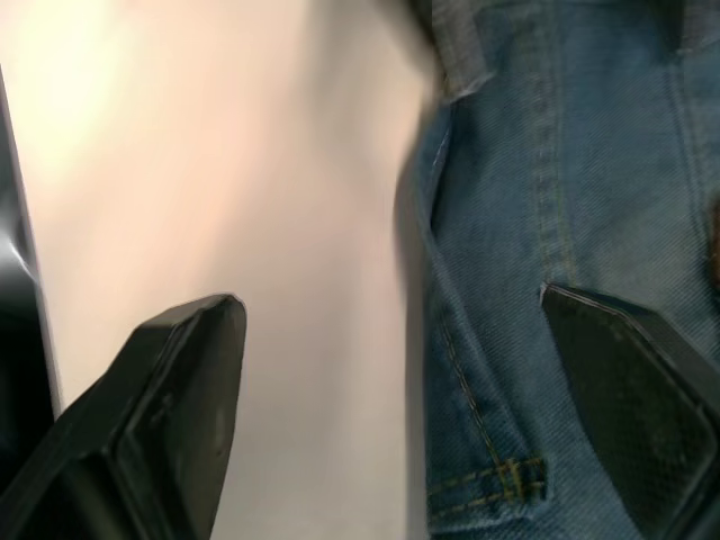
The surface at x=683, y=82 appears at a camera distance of 168 mm.
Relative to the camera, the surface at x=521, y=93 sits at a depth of 174 mm.
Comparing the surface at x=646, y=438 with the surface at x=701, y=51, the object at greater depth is the surface at x=701, y=51.
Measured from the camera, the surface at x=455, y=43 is 181 mm away.
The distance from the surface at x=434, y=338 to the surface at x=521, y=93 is 103 mm.
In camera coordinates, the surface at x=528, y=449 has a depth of 128 mm.
